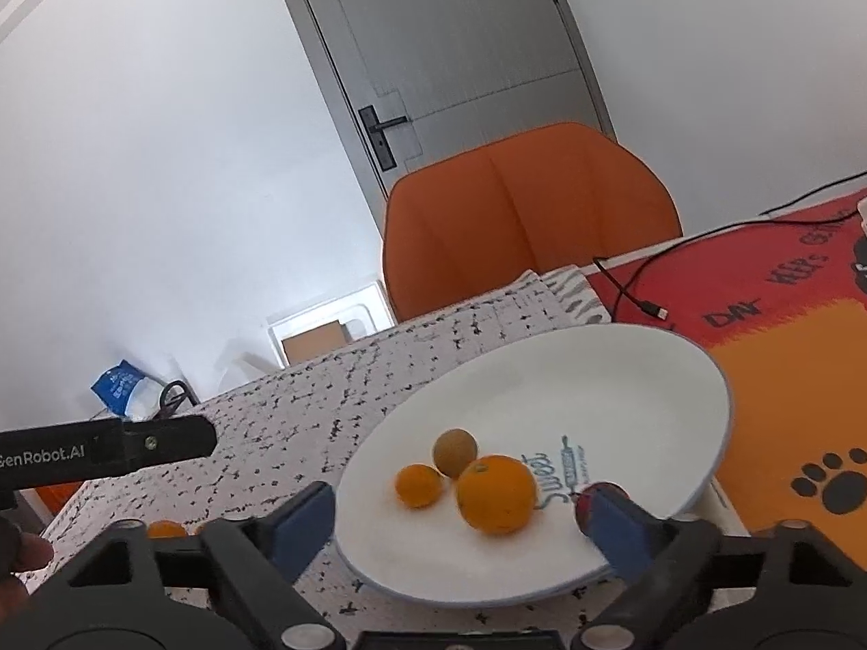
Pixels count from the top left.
From the image, the width of the orange round fruit @ (496, 489) is estimated at 1.5 in.
Between the orange round fruit @ (496, 489) and the round white printed plate @ (628, 406), the distance is 3.8 in.
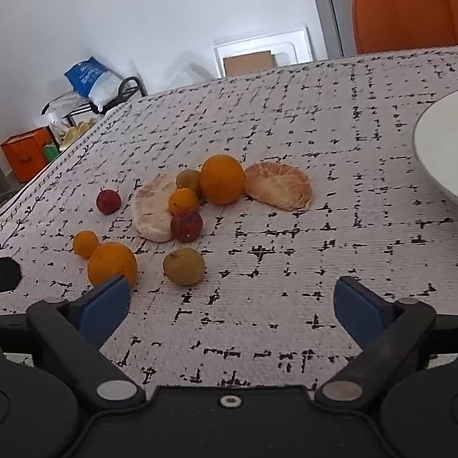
From the image, the width of the small round brown-green fruit @ (183, 267) is estimated at 1.1 in.
Between the small round brown-green fruit @ (183, 267) and the small red fruit @ (109, 202), the distance is 5.9 in.
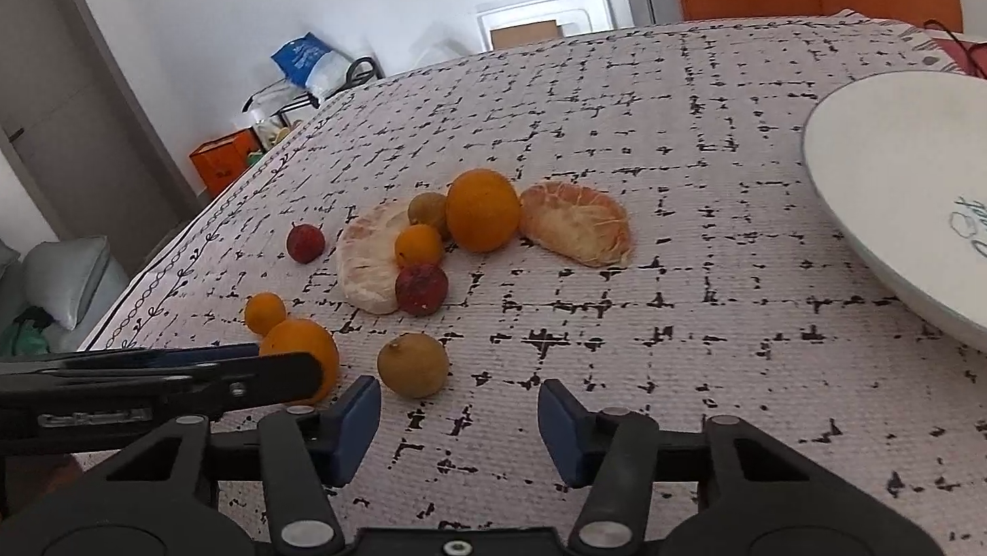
From the image, the width of the small red fruit @ (422, 285) is estimated at 0.9 in.
Between the small brown-yellow fruit @ (426, 208) and the small red fruit @ (422, 285), the distance is 2.3 in.
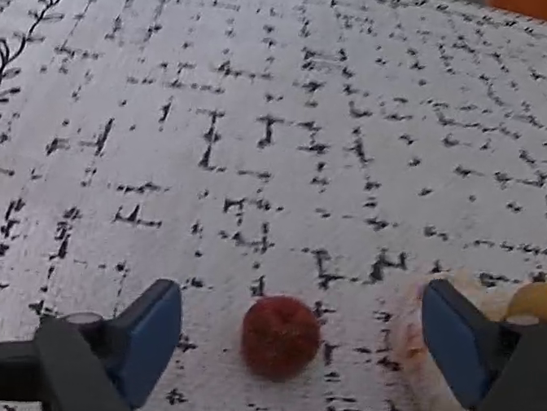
From the image, the width of the red berry is estimated at 0.9 in.
Between the red berry @ (281, 330) and the speckled white cloth @ (109, 121), the distance is 5.1 in.
